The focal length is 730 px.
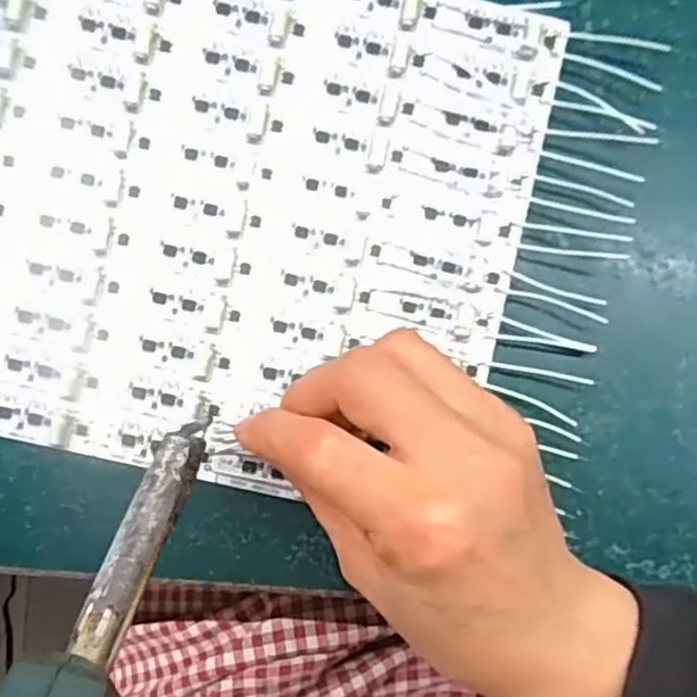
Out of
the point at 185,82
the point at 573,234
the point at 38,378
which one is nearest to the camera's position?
the point at 38,378

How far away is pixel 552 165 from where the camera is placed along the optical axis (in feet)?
1.024

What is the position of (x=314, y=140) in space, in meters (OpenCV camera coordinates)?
(-0.016, -0.075, 0.291)

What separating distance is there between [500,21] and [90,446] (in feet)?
0.725

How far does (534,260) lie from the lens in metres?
0.307

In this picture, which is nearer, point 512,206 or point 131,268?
point 131,268

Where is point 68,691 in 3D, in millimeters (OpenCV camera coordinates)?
(-67, 82, 156)

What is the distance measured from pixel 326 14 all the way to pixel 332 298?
0.104 m

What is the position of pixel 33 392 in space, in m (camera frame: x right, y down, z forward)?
(-0.117, 0.016, 0.255)

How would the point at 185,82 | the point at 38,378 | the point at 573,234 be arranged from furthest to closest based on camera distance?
the point at 573,234
the point at 185,82
the point at 38,378

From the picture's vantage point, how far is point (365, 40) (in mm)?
300

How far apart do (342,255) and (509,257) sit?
0.064 meters

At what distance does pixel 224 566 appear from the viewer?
0.872 feet

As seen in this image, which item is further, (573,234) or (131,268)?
(573,234)

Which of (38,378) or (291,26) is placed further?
(291,26)

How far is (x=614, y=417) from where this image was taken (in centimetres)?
30.8

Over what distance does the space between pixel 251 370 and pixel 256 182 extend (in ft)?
0.227

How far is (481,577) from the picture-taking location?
207mm

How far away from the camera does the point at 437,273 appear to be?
0.295 meters

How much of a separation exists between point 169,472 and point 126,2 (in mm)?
175

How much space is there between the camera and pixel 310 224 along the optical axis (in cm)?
28.7

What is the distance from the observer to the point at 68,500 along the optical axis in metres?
0.254

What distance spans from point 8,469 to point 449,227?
0.619 ft
